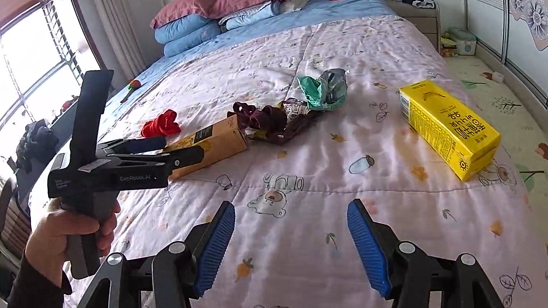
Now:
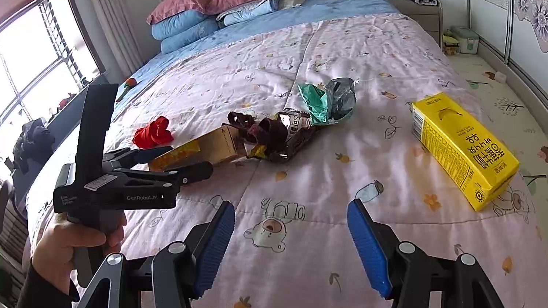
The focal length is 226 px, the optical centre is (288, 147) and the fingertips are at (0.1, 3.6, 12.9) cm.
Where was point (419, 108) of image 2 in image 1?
[405, 92]
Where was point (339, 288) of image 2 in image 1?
[335, 246]
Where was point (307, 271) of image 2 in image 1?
[305, 232]
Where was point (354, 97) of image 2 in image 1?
[346, 86]
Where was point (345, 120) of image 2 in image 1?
[338, 105]
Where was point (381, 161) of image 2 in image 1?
[372, 139]
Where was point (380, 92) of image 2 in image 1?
[373, 83]
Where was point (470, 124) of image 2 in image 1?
[452, 104]
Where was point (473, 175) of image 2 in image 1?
[456, 145]
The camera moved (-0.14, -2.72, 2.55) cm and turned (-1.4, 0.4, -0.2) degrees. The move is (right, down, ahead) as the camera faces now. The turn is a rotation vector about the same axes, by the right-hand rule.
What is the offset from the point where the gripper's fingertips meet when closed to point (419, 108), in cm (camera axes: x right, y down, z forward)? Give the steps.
Same point in image 1: (405, 92)
Lens distortion: too large to triangulate
Estimated depth ≈ 19.4 cm
Right of the camera ≈ 12.9 cm
Down from the camera ≈ -3.8 cm
Offset = (right, down, depth) - fingertips = (12.9, -3.8, 19.4) - (0.1, 3.6, 12.9) = (12.8, -7.4, 6.5) cm
If I closed now, would that point be between the fingertips? no
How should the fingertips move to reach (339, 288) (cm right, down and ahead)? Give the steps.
Same point in image 1: (335, 246)
Lens distortion: too large to triangulate
Estimated depth ≈ 13.3 cm
Right of the camera ≈ 3.5 cm
Down from the camera ≈ 9.9 cm
Offset = (right, down, depth) - fingertips = (3.5, 9.9, 13.3) - (0.1, 3.6, 12.9) = (3.4, 6.3, 0.4) cm
If I closed now, would that point be between the fingertips? no
